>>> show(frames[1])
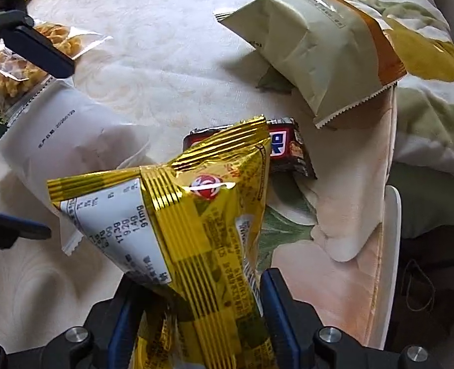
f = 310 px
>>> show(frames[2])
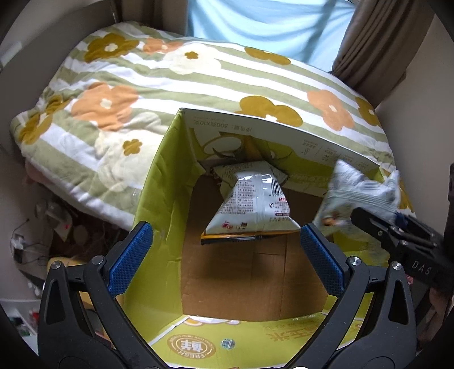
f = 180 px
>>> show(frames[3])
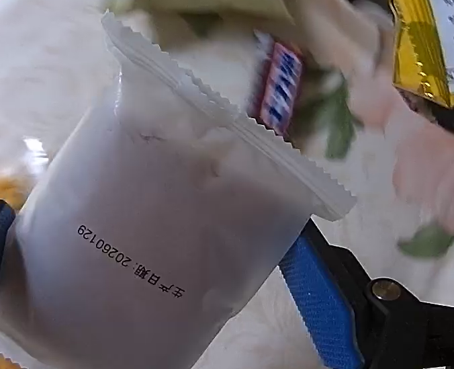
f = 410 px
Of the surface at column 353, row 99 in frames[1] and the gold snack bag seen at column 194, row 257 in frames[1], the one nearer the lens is the gold snack bag seen at column 194, row 257 in frames[1].
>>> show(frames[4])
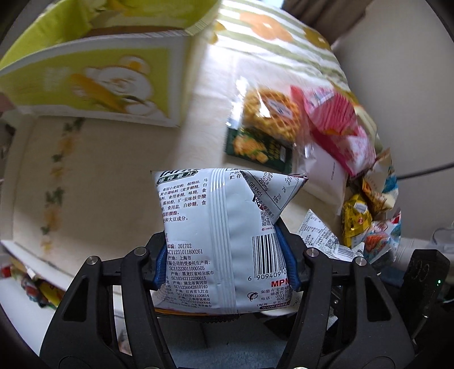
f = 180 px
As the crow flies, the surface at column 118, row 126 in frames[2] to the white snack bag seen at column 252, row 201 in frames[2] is 52.5 cm.
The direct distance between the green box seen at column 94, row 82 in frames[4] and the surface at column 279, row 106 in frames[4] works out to 21.8 cm.
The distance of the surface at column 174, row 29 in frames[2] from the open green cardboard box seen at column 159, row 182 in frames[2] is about 130.8 cm.
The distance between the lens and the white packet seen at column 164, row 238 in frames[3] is 10.0 cm.
